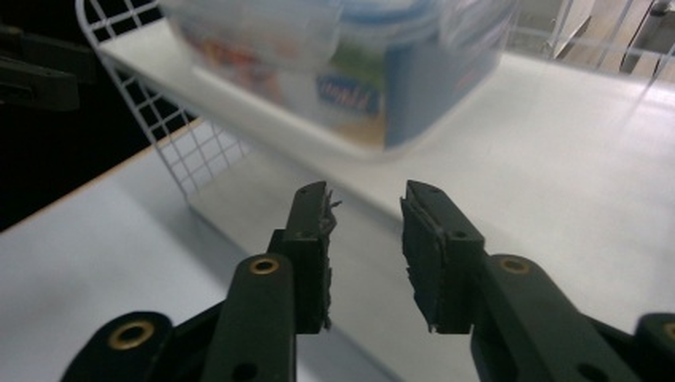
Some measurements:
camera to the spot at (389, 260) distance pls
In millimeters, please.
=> 334 mm
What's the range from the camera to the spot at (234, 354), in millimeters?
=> 47 mm
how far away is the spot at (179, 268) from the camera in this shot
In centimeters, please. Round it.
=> 37 cm
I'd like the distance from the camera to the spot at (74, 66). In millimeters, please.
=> 236 mm
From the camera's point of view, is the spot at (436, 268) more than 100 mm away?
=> nope
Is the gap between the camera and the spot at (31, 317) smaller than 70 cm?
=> yep
